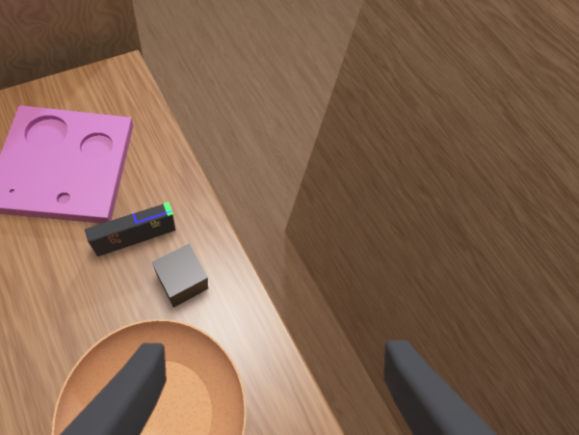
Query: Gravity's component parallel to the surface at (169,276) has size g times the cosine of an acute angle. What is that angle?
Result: 90 deg
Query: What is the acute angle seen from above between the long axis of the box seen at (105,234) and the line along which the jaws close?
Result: 23 deg
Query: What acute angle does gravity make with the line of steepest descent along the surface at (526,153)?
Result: 0 deg
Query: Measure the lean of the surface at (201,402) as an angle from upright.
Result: 90 deg
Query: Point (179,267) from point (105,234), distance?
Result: 3 inches
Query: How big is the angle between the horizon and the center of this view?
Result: 64 deg
